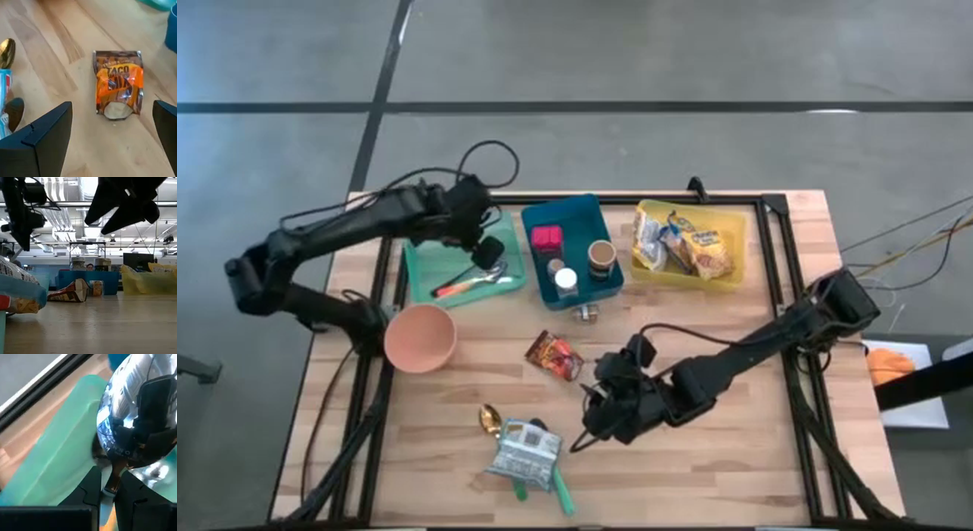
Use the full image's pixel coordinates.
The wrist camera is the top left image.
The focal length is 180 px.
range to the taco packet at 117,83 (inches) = 9.4
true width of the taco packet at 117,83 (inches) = 2.5
